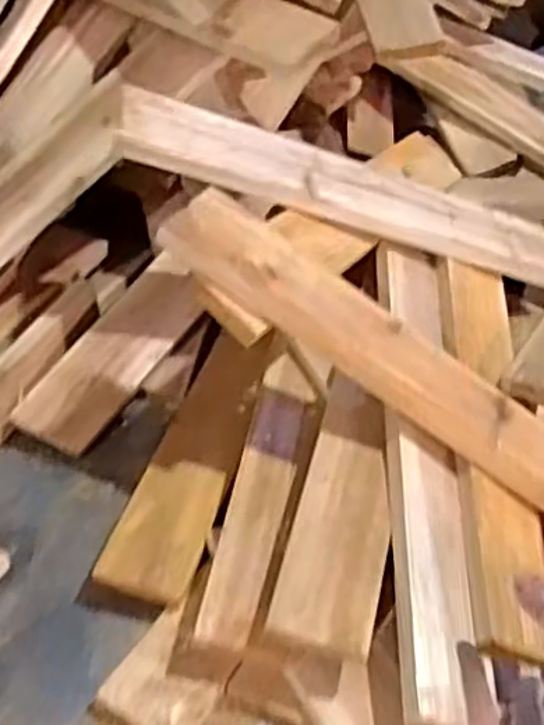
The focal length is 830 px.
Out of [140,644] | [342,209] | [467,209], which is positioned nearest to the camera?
[140,644]

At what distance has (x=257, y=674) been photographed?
0.67 meters

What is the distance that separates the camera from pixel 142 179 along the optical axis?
105.0 centimetres

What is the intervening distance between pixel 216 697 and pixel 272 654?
6.8 centimetres

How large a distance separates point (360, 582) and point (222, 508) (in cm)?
16.1

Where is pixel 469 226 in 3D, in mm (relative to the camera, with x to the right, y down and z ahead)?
(217, -148, 925)

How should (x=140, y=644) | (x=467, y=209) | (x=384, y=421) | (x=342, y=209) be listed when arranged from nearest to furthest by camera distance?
(x=140, y=644) < (x=384, y=421) < (x=342, y=209) < (x=467, y=209)

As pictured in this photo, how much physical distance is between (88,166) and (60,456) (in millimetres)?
306

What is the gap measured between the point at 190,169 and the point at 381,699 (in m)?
0.49

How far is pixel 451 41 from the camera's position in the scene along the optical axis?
132.2 cm

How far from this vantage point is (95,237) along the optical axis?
1.04m

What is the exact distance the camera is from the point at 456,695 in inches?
24.02

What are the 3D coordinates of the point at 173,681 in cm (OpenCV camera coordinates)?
(-7.9, 25.6, 65.5)

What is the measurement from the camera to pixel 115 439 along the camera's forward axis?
2.920ft

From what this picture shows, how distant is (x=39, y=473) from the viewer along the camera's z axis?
0.83 metres

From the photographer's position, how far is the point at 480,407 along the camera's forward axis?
0.75 meters

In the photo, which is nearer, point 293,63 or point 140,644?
point 140,644

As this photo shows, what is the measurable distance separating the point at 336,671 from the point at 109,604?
0.689ft

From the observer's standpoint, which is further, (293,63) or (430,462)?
(293,63)

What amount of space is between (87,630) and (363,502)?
26.2 centimetres

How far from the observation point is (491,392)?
2.599 ft

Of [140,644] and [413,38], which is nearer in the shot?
[140,644]

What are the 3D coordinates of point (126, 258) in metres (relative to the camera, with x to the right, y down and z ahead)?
(-0.184, -0.130, 1.068)
